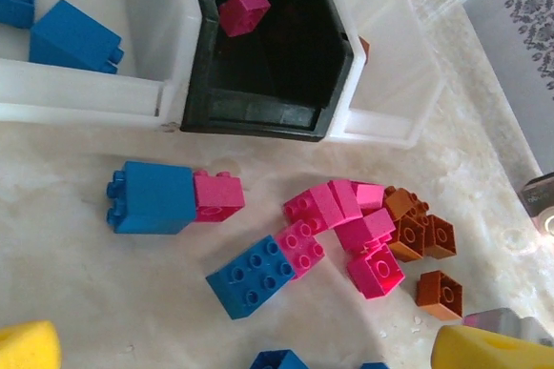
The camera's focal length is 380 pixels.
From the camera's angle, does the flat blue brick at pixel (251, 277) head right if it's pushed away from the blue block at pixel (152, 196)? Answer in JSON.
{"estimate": "yes"}

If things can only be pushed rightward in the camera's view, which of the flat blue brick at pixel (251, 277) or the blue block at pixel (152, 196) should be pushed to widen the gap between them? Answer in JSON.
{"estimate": "the flat blue brick"}

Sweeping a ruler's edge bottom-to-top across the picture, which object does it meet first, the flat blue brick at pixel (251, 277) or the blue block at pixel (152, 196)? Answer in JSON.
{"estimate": "the flat blue brick"}

